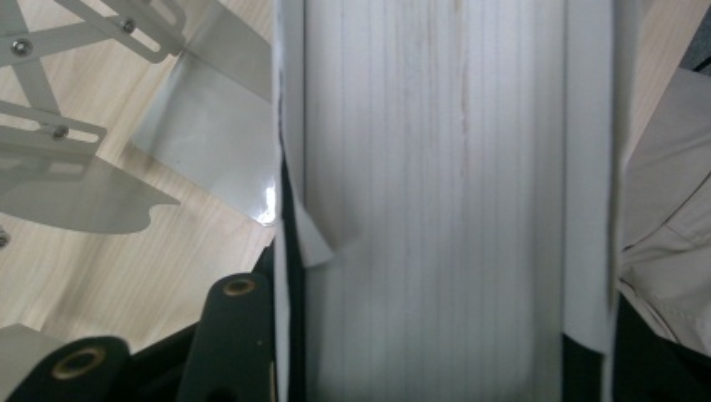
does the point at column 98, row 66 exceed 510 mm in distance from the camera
Nope.
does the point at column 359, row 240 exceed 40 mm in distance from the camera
Yep.
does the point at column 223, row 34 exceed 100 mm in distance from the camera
Yep.
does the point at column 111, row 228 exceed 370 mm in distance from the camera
Nope.
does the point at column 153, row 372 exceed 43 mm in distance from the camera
Yep.
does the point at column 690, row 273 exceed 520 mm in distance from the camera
Nope.
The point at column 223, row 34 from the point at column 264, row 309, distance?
Around 281 mm.
